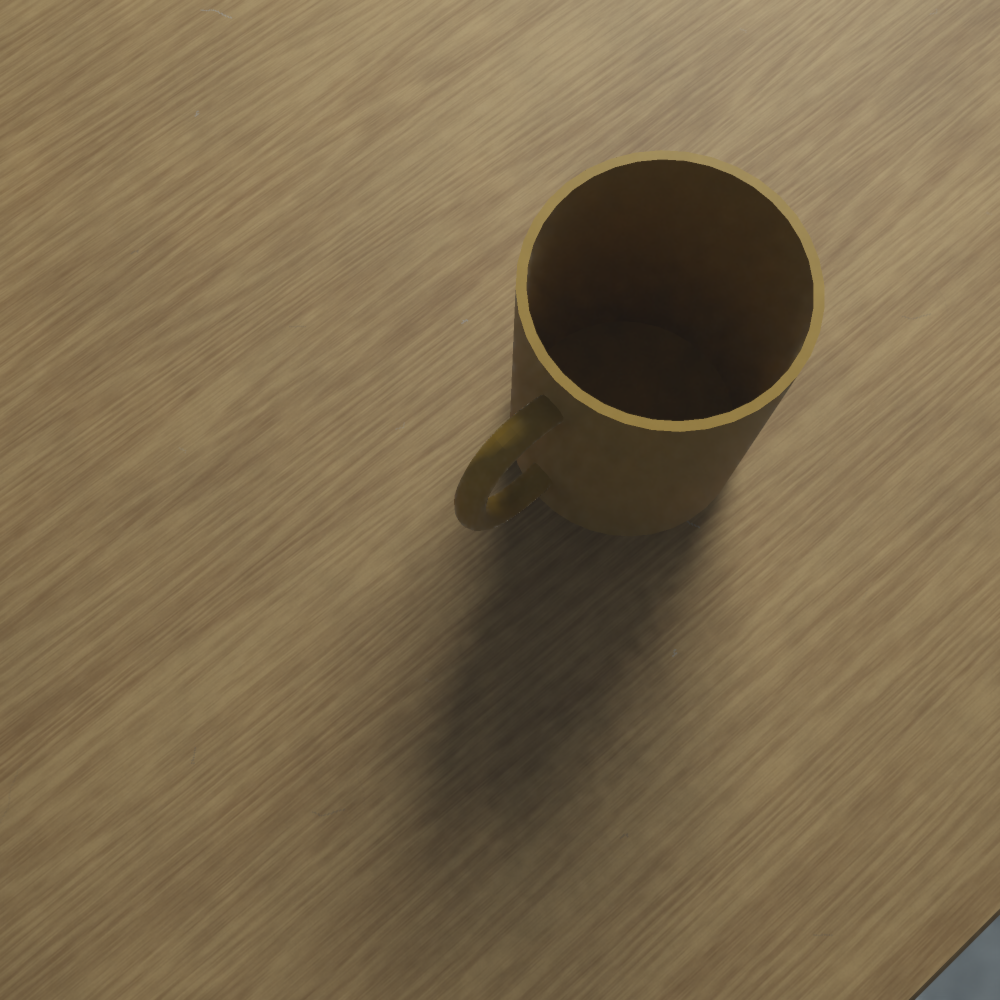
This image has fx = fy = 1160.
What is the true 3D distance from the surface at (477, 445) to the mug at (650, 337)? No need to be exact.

About 0.08 metres.

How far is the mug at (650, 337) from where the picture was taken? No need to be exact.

About 0.44 metres.

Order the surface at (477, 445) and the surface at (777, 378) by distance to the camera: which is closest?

The surface at (777, 378).

